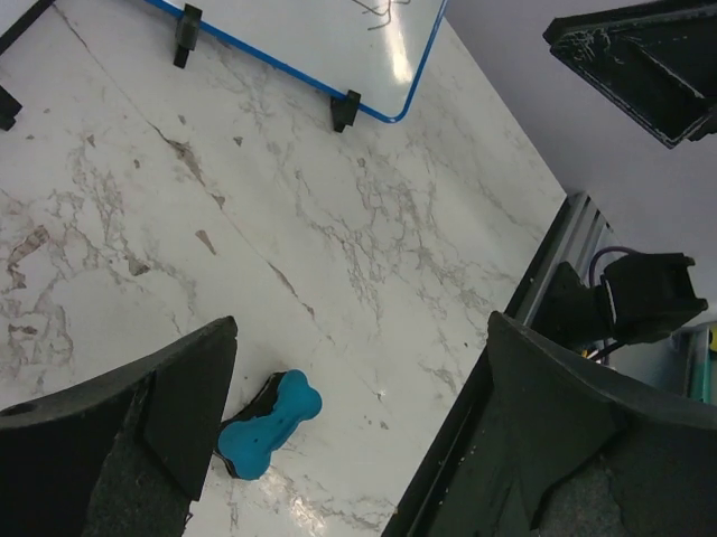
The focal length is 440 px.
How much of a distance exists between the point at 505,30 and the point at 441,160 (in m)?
0.311

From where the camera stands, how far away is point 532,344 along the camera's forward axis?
0.116 meters

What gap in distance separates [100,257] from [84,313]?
3.7 centimetres

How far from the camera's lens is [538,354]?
0.358 ft

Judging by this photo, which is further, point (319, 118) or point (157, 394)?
point (319, 118)

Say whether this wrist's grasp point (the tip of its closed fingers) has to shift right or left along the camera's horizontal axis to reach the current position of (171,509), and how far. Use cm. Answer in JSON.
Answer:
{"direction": "left", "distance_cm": 4.4}

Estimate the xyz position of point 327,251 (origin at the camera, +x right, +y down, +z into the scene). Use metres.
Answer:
(-0.032, -0.016, 0.378)

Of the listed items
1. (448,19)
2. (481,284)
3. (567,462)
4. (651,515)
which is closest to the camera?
(651,515)

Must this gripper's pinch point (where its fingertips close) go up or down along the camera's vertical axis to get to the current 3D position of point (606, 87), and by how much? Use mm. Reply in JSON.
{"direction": "up", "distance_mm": 114}

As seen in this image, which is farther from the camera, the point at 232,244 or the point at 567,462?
the point at 232,244

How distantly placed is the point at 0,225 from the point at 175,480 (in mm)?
227

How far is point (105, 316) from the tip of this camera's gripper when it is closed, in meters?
0.191

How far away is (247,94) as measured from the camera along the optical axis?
0.383 metres

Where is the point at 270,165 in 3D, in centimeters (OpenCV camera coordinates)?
(-8.0, -8.9, 37.3)

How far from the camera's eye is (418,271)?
437 millimetres

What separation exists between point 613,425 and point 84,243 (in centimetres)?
29.3

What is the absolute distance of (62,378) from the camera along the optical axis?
0.239 metres

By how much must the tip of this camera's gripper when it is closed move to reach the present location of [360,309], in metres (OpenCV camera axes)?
(-0.002, 0.015, 0.230)

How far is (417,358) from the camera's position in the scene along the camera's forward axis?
39.8 centimetres

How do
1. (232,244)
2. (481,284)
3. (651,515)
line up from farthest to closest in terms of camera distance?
(481,284) > (232,244) > (651,515)

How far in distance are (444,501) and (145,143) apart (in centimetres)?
36.3

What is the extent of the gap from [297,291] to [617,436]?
0.959 feet

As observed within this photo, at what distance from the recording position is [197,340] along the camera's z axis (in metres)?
0.122

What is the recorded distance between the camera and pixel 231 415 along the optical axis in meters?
0.286

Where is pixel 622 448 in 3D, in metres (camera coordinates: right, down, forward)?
(0.041, 0.029, 0.070)

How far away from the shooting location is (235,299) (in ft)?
1.032
